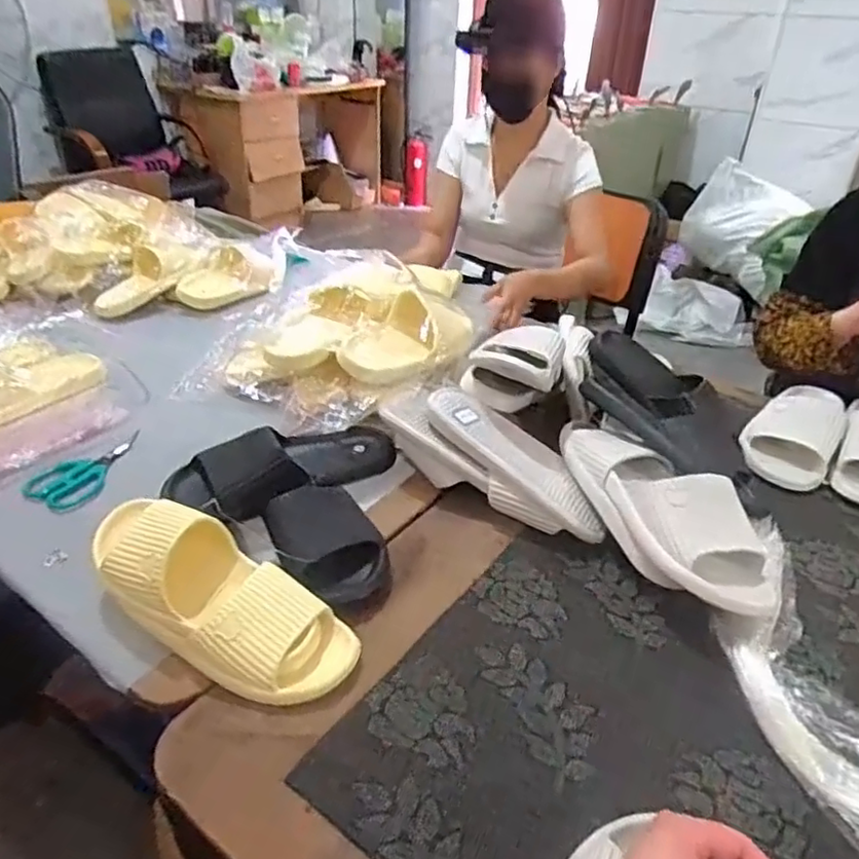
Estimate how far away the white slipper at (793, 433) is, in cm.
92.2
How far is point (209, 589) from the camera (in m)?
0.556
